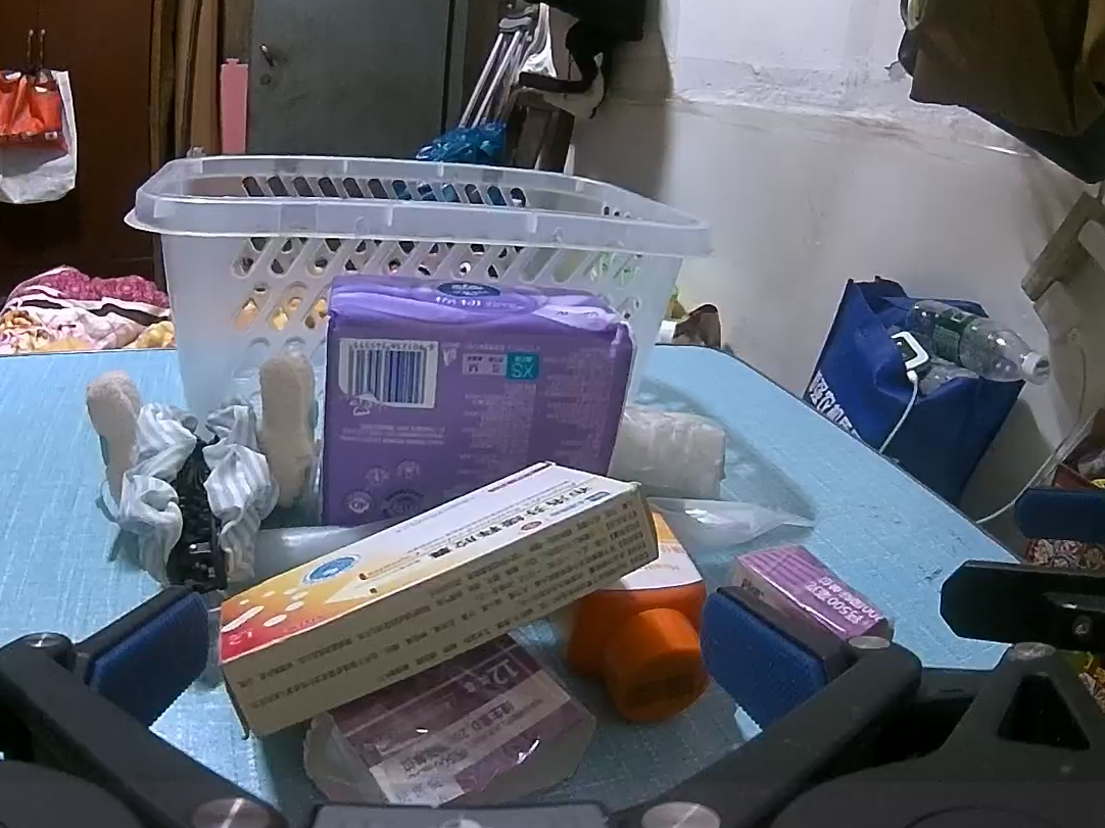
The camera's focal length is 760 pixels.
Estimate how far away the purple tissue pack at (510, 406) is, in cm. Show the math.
Physical size: about 11.8 cm
Edge pixels: (325, 399), (621, 411)
Apparent size = sqrt((621 - 325)^2 + (411 - 399)^2) = 296 px
Depth = focal length * physical size / apparent size = 760 * 11.8 / 296 = 30.3 cm
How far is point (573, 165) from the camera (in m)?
1.76
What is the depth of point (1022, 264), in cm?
68.2
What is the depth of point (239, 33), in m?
2.47
